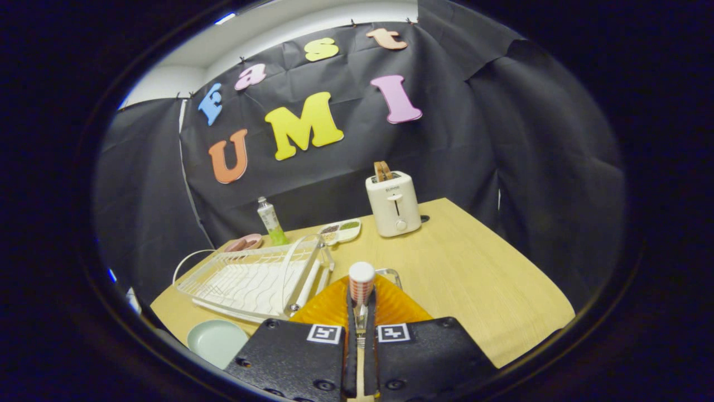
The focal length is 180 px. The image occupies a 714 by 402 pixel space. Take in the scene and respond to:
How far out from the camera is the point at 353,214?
2.770 feet

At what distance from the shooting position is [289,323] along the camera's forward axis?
0.063 meters

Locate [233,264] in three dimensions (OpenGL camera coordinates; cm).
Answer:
(-44.4, -23.4, -46.6)

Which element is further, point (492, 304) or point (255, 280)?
point (255, 280)

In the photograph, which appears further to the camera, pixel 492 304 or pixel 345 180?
pixel 345 180

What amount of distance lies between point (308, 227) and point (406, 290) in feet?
2.270

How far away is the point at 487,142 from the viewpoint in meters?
0.694

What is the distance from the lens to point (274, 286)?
1.100 feet

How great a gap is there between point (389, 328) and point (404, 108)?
0.876m

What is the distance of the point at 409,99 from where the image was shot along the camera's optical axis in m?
0.682

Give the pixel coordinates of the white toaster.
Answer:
(393, 203)

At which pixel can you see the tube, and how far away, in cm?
(271, 221), 58.2 cm

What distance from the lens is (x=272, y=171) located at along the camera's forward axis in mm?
807

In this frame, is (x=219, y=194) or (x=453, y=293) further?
(x=219, y=194)

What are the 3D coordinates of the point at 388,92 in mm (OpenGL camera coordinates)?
(123, 606, -676)

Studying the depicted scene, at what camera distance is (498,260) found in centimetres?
26.1

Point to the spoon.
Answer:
(361, 277)

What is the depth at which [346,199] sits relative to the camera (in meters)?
0.826

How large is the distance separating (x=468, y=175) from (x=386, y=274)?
718 millimetres

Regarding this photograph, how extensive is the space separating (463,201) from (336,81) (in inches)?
36.99
